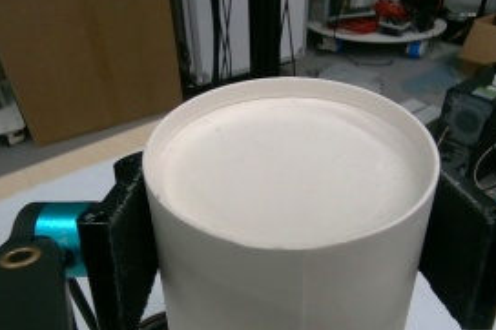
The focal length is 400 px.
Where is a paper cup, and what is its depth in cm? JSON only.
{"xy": [292, 163], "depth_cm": 8.6}
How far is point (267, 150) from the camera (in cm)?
8.9
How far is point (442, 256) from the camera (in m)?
0.089
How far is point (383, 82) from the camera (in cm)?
235.7
